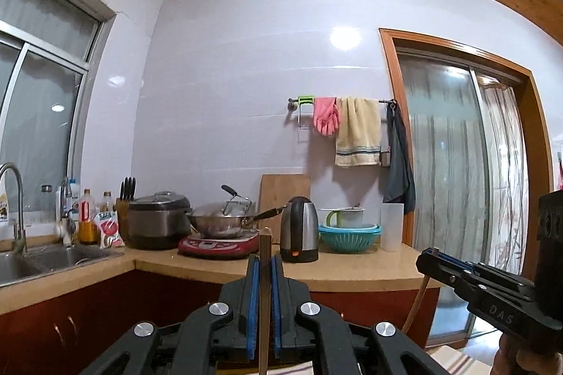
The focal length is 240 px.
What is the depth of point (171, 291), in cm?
78.2
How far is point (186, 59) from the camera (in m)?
1.403
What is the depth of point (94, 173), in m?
1.165
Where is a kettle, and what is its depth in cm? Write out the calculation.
Pixel: (298, 223)
Endpoints: (280, 229), (318, 229)
Apparent size = 318 − 280 = 38 px
Actual size ≈ 13.5 cm
Depth = focal length × actual size ÷ apparent size = 240 × 13.5 ÷ 38 = 85.3 cm
